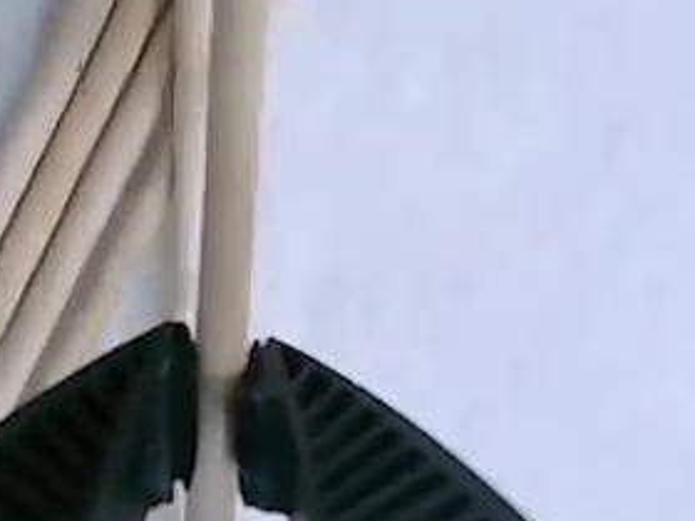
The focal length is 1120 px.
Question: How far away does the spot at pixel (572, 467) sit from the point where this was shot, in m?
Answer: 0.218 meters

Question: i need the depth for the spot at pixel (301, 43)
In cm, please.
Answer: 17.6 centimeters

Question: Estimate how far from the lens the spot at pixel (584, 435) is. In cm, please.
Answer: 21.5 centimeters

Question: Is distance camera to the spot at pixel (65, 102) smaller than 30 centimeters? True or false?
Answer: true

